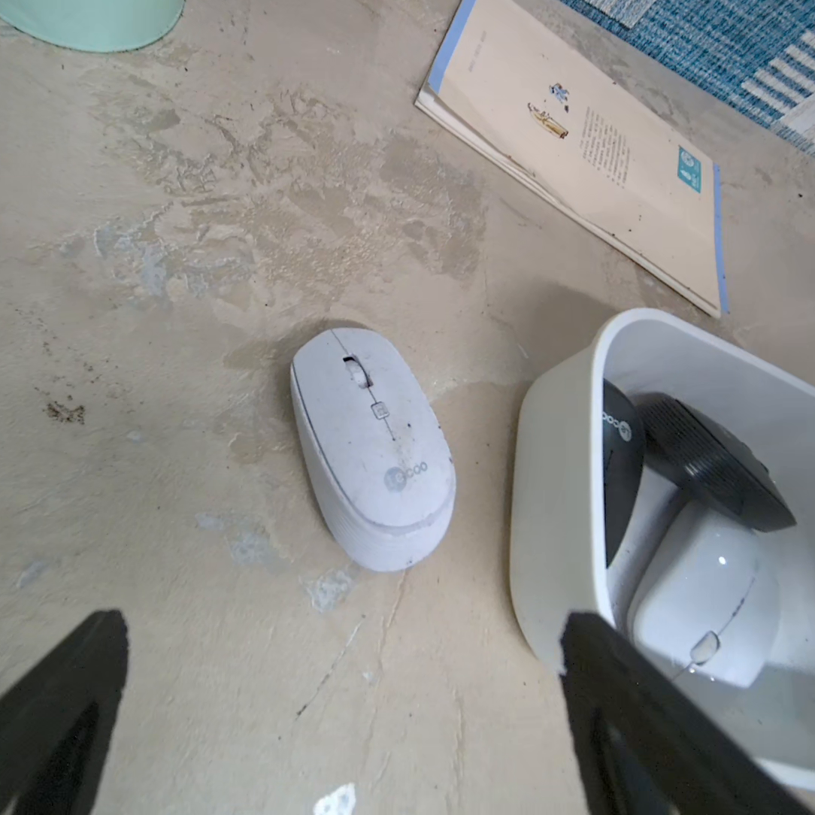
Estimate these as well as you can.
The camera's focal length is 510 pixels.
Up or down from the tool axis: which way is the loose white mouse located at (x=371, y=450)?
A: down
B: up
A
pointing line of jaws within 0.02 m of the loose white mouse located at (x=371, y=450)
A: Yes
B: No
B
